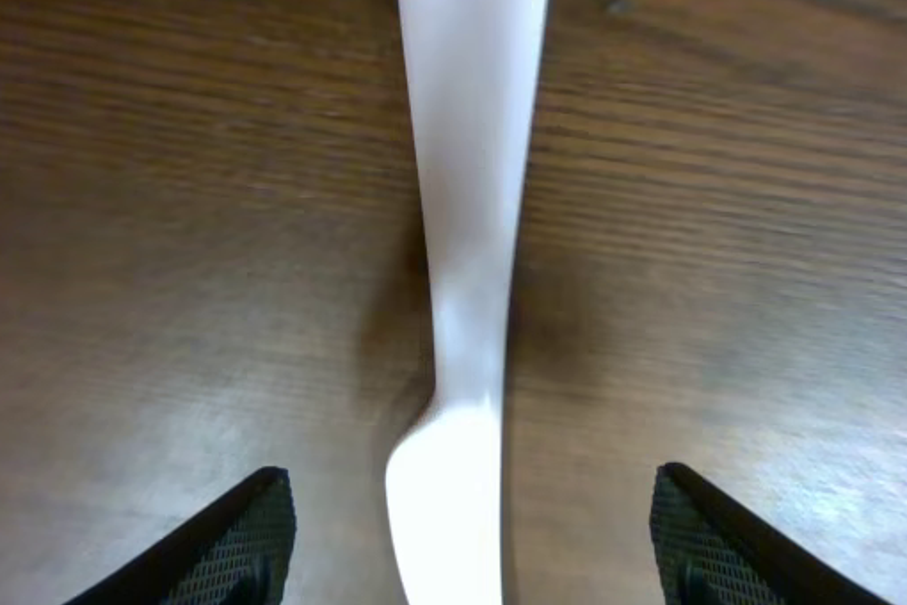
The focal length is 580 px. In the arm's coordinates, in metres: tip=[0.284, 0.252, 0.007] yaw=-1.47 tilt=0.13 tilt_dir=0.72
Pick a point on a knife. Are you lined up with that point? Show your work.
Knife: at (473, 237)
Spot straight below the gripper: (478, 446)
Error right in the picture ~ -0.001 m
Error up in the picture ~ 0.040 m
Picture right, in the arm's axes = (cos(yaw), sin(yaw)) = (cos(-1.47), sin(-1.47)) = (0.101, -0.995)
Picture up, in the arm's axes = (-sin(yaw), cos(yaw)) = (0.995, 0.101)
Move = error right * picture right + error up * picture up = -0.001 * (0.101, -0.995) + 0.040 * (0.995, 0.101) = (0.040, 0.005) m
Goal = tip + move = (0.284, 0.252) + (0.040, 0.005) = (0.324, 0.257) m
Distance to move = sqrt(0.040**2 + 0.005**2) = 0.040 m
Lined up (within 0.02 m)? 0.040 >= 0.02, so no
